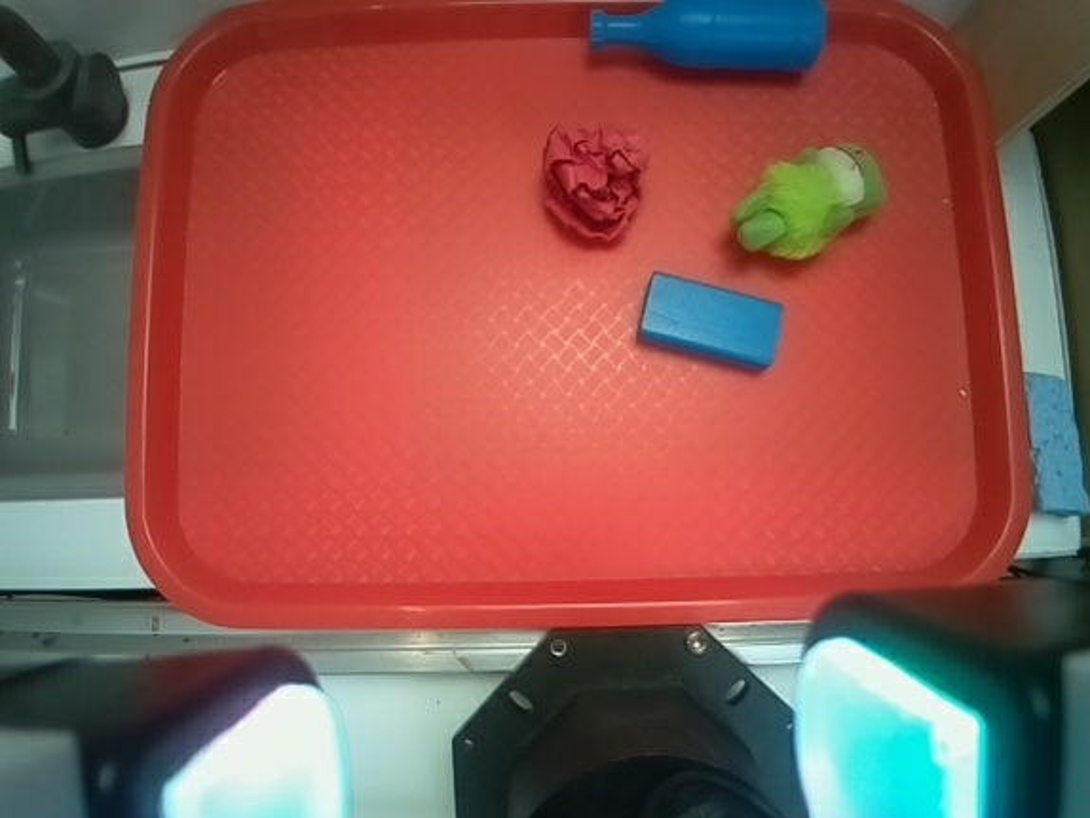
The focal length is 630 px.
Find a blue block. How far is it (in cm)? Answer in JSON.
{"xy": [713, 319], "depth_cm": 28.5}
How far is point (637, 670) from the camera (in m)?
0.270
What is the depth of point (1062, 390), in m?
0.286
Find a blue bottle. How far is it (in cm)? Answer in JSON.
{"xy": [713, 31], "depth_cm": 28.5}
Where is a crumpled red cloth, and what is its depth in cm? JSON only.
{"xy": [593, 181], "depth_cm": 27.1}
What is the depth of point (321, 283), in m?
0.299
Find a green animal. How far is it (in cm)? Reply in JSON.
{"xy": [811, 200], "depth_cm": 27.0}
